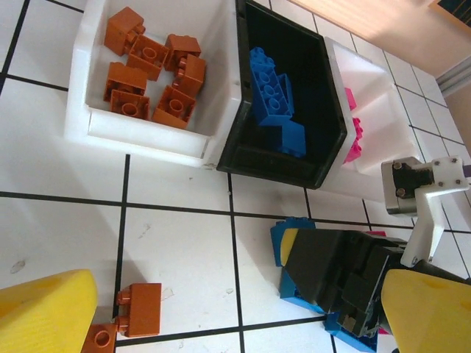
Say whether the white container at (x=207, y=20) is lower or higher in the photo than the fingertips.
The white container at (x=207, y=20) is higher in the photo.

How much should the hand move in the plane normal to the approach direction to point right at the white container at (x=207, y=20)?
The gripper should go 3.2 centimetres to the left and 8.6 centimetres up.

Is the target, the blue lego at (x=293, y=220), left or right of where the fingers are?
Easy: right.

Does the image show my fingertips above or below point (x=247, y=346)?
The fingertips appear above point (x=247, y=346) in the image.

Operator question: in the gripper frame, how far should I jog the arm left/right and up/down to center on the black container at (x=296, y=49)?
Aligning the claw with the black container at (x=296, y=49) in the end effector's frame takes 7.2 centimetres to the right and 5.6 centimetres up.

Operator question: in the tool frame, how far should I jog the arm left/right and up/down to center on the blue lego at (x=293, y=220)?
Aligning the claw with the blue lego at (x=293, y=220) in gripper coordinates takes 5.7 centimetres to the right and 9.6 centimetres down.

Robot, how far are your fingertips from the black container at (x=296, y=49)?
32.3 centimetres.

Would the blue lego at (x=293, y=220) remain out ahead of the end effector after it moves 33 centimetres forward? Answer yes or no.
No.

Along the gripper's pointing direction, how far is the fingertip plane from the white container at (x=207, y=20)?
Estimated 28.1 centimetres.

